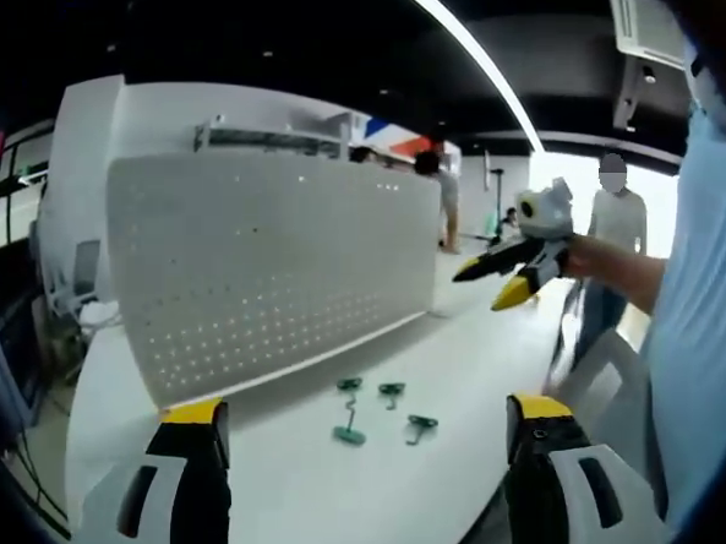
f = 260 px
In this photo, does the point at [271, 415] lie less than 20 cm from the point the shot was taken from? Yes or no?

no

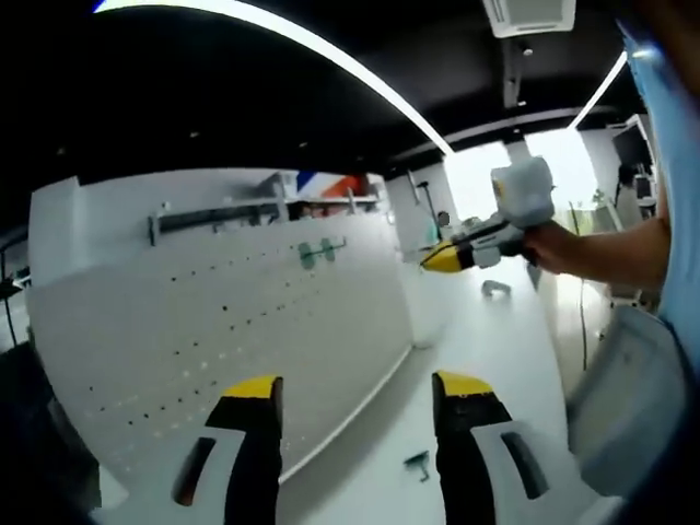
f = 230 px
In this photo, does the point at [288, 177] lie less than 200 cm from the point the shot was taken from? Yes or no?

no

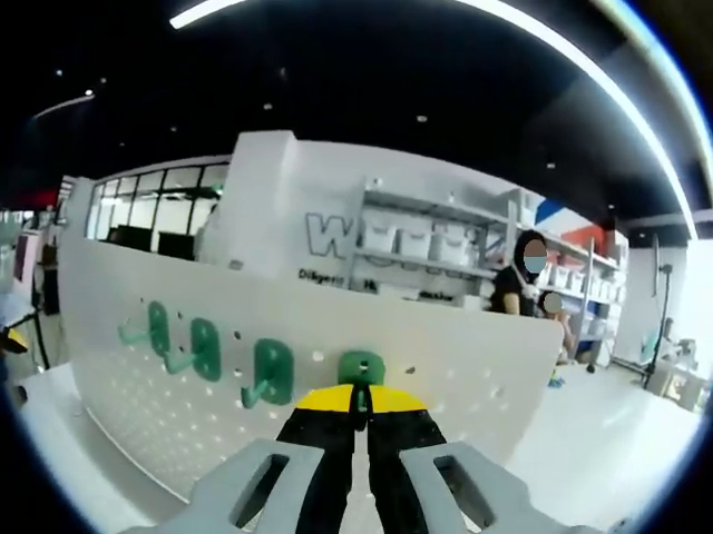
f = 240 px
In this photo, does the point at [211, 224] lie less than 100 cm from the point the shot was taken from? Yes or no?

no

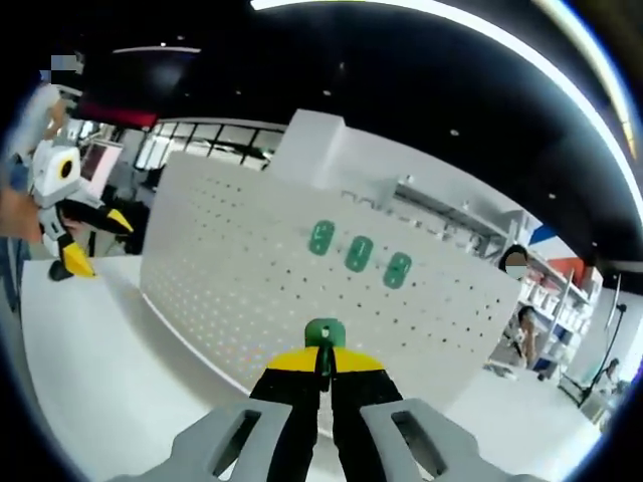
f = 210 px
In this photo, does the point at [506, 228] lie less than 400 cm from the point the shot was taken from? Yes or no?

yes

